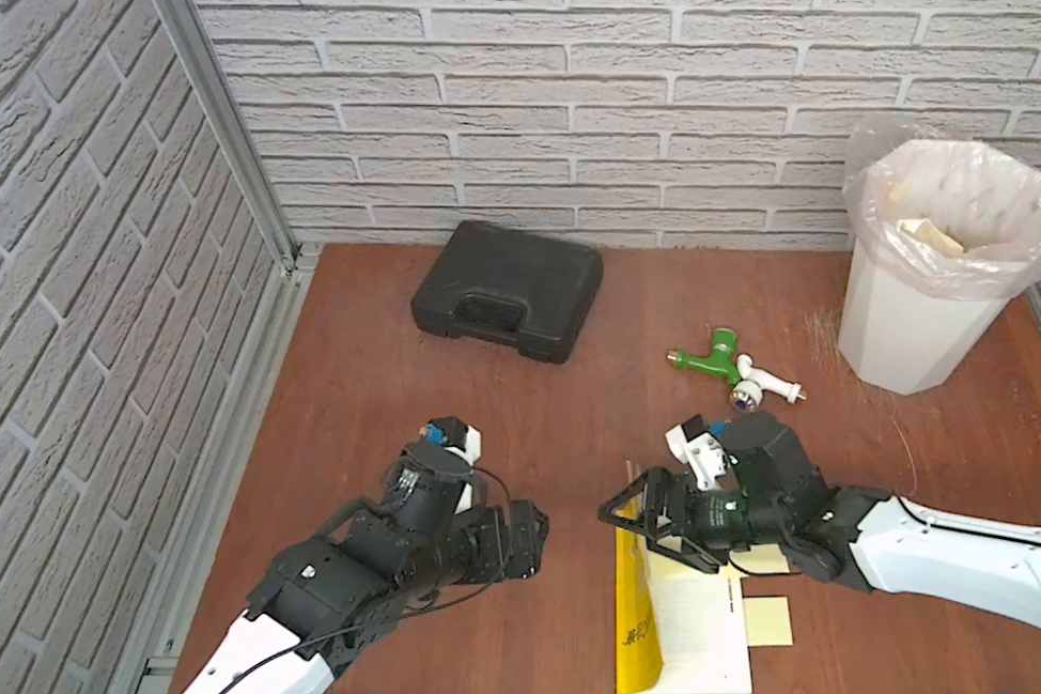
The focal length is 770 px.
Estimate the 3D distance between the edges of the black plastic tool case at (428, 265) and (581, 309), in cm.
24.3
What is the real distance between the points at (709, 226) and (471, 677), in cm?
73.2
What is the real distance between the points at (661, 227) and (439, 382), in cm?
42.2
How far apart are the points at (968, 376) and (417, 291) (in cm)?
78.9
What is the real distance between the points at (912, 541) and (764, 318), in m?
0.594
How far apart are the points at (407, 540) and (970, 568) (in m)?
0.400
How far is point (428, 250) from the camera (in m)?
1.239
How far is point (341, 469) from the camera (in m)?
0.989
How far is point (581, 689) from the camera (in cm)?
82.9
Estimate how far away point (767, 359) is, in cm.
110.4
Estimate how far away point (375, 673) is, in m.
0.839
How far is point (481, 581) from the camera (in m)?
0.672
